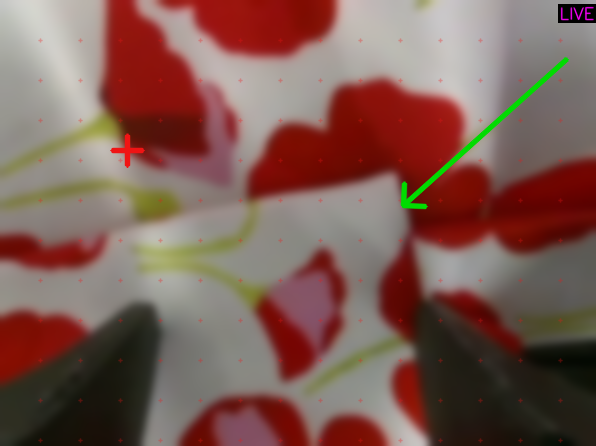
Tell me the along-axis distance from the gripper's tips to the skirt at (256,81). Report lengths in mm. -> 39
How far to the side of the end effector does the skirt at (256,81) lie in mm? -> left by 6
